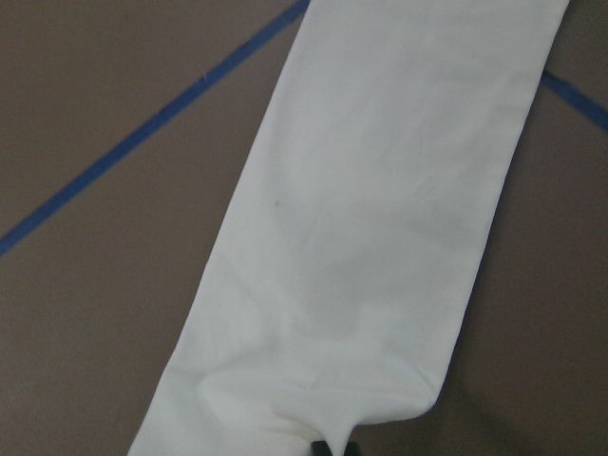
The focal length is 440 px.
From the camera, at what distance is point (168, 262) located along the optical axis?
23.4cm

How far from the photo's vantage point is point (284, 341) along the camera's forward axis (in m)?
0.208

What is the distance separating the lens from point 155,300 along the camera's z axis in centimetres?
22.9

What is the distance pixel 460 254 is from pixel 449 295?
0.069ft

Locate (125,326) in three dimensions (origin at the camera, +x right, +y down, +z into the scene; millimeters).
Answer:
(-91, 49, 226)

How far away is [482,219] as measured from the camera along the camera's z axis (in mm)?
213

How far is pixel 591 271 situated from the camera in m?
0.203

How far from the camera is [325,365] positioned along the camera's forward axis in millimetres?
201

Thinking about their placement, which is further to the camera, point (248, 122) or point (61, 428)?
point (248, 122)

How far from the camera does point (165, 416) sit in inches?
8.13

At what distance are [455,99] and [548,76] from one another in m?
0.052

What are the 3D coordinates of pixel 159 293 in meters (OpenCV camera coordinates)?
(-0.075, 0.032, 0.230)

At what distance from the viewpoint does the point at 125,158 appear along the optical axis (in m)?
0.259

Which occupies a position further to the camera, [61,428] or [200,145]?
[200,145]

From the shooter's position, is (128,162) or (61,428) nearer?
(61,428)

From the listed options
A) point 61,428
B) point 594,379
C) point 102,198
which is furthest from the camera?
point 102,198

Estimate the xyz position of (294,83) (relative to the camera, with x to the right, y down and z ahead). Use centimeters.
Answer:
(-0.6, -8.6, 25.7)

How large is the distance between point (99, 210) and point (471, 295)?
20.4 centimetres

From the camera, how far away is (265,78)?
10.35 inches

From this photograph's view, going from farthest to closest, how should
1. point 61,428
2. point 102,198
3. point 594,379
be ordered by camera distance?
1. point 102,198
2. point 61,428
3. point 594,379

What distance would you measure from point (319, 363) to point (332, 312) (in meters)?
0.024

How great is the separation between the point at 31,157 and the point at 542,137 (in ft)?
0.957

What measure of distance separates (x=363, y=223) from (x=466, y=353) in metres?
0.076
